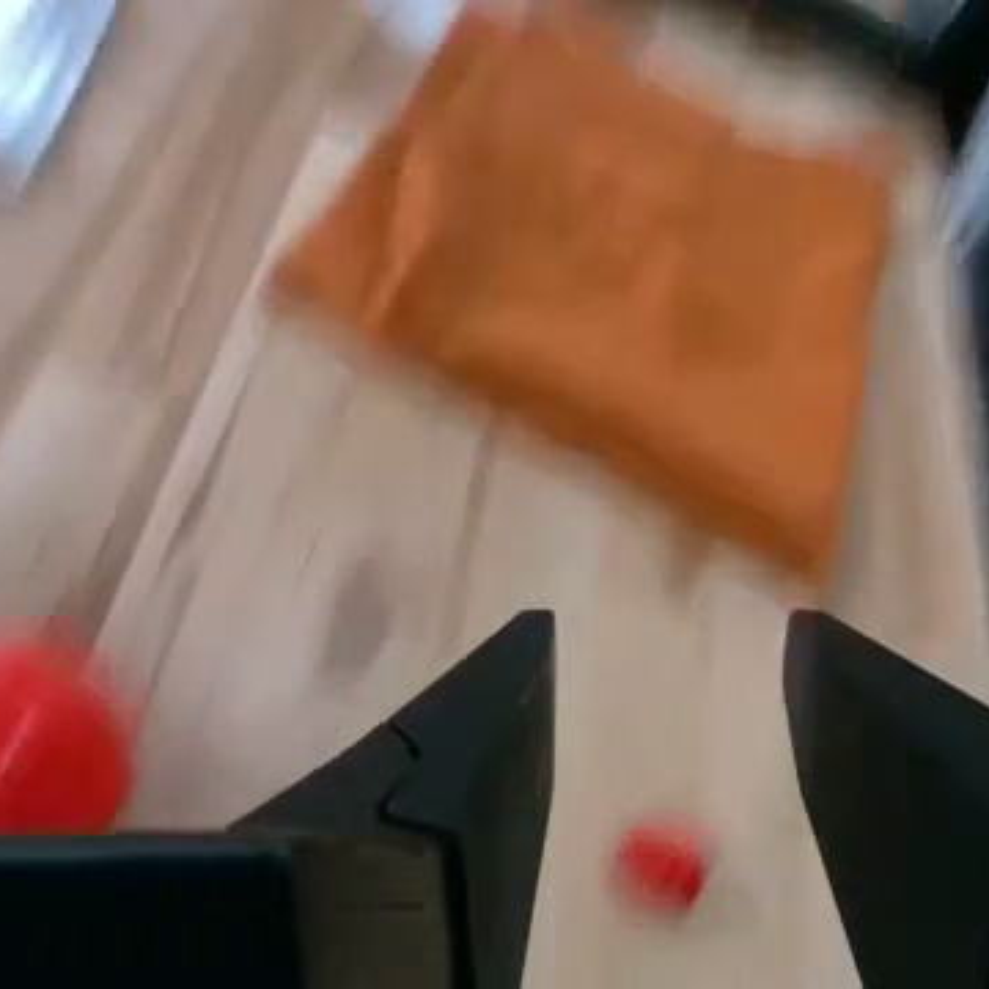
**Question:** Measure the width of the small red berry from the image.
**Answer:** 28 mm.

**Question:** Say the depth of the orange cloth.
**Answer:** 367 mm.

